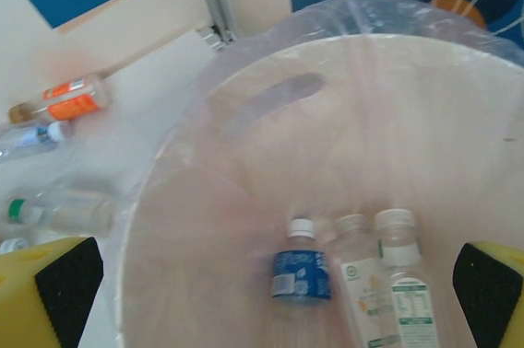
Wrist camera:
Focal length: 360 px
**Question:** Up or down: where is the bottle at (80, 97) in the image relative to the lime-green label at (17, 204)?
**Answer:** Up

**Question:** Is the bottle under 0.025 meters across?
**Answer:** Nope

